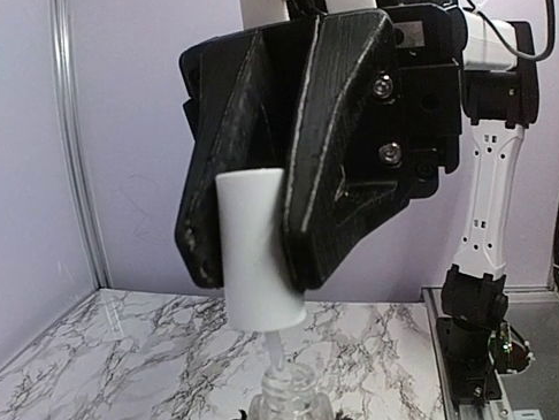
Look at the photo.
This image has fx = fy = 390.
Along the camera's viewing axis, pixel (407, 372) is 19.2 in out.
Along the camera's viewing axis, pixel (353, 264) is 28.9 in out.
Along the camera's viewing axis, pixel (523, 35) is 13.6 in out.
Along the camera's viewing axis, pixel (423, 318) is 24.0 in out.
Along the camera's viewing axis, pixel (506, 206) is 16.4 in out.
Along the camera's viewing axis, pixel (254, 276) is 2.8 in out.
